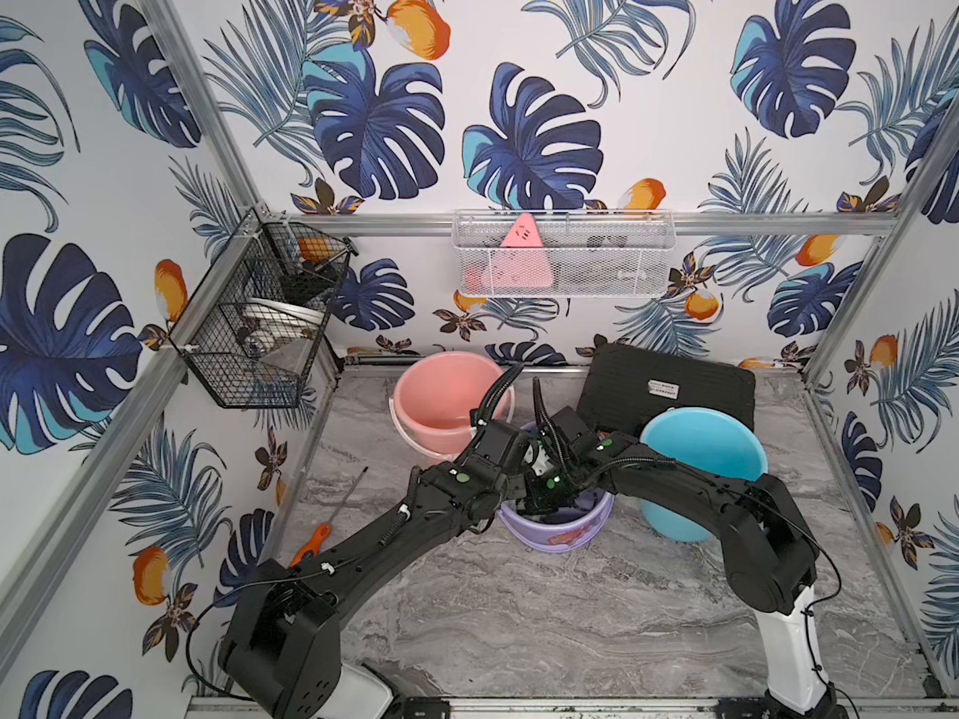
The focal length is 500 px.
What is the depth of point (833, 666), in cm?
81.9
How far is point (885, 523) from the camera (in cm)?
101.3
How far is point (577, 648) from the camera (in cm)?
83.8
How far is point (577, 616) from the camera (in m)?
0.869
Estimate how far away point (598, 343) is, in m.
1.210
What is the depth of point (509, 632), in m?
0.855
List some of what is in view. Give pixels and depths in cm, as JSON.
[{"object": "black plastic tool case", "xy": [631, 386], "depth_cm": 111.4}]
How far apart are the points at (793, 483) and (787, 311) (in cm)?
39.2
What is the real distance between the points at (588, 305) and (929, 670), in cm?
91.5
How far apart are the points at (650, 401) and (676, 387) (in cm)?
6.8
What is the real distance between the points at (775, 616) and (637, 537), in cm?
43.2
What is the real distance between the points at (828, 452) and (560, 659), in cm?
74.6
